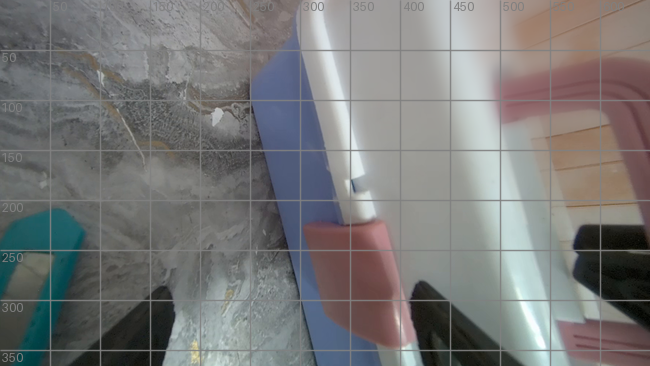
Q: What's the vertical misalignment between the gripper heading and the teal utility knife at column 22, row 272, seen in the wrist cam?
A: up 8 mm
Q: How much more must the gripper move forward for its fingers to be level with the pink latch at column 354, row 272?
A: 20 mm
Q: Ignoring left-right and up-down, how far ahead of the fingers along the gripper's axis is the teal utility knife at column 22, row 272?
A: 6 mm
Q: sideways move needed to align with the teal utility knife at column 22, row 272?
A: left 104 mm
